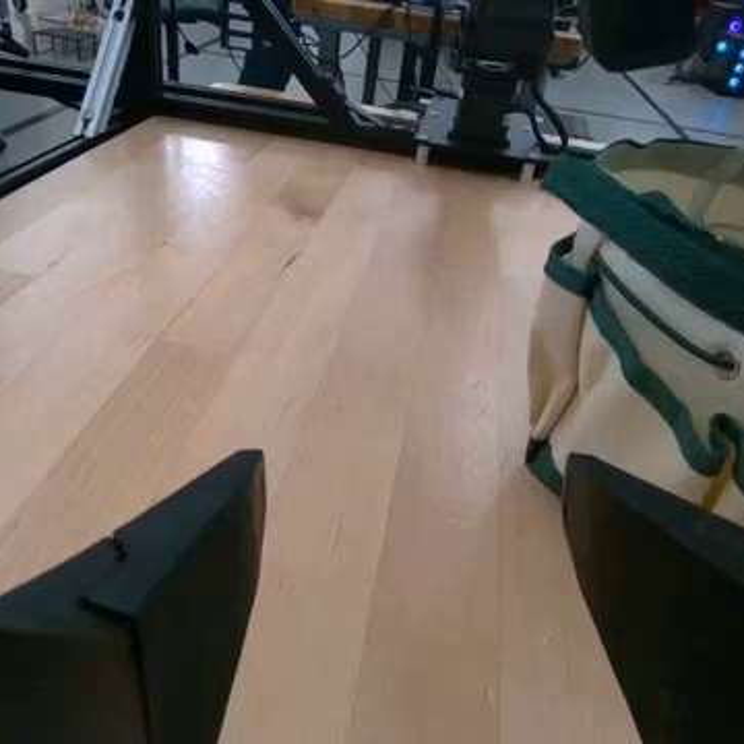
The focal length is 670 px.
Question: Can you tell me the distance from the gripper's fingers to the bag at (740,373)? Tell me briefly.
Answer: Looks like 10.9 centimeters.

